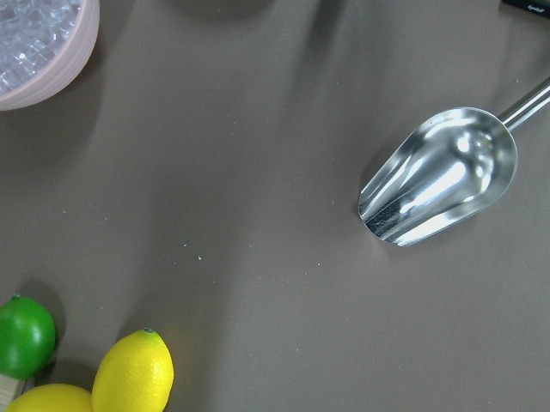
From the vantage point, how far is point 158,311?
1.277ft

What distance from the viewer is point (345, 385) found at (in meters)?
0.390

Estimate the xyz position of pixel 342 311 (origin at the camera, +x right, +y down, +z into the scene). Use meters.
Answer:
(0.066, 0.105, 0.392)

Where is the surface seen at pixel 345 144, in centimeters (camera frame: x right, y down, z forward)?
(6.9, -6.0, 39.7)

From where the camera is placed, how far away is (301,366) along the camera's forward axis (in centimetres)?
39.0

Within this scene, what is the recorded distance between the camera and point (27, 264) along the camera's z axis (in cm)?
38.8

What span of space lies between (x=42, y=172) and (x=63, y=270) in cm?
9.9

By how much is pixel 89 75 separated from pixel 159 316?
24.8 cm

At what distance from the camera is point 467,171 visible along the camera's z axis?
1.226 ft

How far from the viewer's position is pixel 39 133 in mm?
392

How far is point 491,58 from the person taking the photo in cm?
40.2

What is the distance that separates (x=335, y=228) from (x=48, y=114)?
30.6cm

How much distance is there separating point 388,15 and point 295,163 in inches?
7.03

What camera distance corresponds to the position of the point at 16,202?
1.278 ft

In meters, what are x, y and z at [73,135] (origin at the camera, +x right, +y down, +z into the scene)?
(-0.200, -0.069, 0.392)

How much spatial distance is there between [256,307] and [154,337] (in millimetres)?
98

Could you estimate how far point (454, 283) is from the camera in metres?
0.394

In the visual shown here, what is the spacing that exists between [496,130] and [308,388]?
0.983 feet
